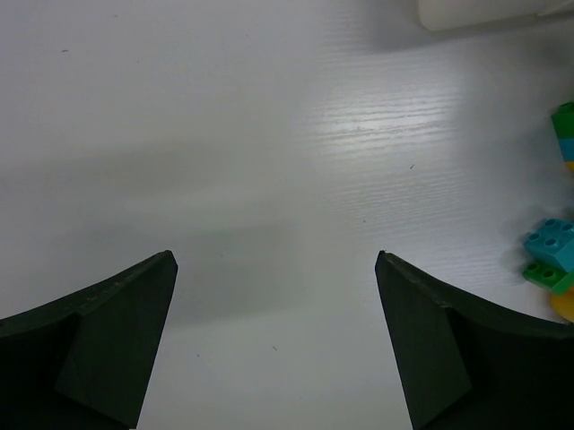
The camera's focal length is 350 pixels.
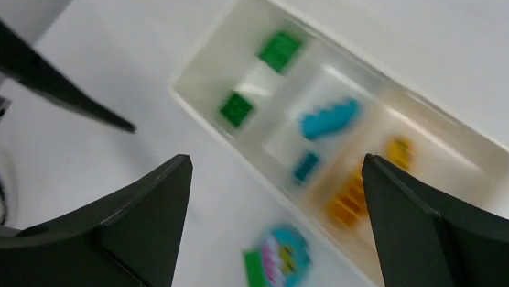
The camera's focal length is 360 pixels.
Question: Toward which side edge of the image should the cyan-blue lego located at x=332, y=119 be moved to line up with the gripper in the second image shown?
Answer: left

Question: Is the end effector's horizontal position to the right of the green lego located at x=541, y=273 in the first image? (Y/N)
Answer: N

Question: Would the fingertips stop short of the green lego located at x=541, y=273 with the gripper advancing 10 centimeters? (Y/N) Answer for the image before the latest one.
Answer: N

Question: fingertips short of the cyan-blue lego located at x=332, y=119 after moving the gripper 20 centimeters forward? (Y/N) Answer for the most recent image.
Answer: N

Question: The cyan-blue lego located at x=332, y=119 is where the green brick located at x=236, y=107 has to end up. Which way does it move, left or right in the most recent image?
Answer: right

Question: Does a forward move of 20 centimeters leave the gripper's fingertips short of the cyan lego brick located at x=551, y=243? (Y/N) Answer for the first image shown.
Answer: N

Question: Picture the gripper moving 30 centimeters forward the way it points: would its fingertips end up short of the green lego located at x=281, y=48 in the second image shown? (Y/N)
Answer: N

